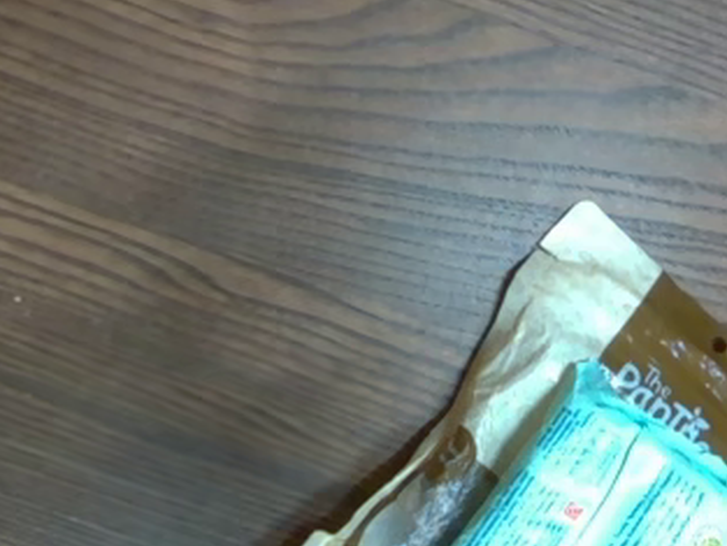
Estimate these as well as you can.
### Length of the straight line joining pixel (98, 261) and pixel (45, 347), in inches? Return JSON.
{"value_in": 1.6}

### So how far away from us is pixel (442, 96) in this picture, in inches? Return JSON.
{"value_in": 11.8}

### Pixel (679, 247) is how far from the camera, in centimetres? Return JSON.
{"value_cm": 30.3}

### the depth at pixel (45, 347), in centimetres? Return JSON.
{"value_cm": 29.5}

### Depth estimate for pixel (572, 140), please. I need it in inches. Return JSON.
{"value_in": 11.9}

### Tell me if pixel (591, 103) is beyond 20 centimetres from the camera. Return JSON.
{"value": true}

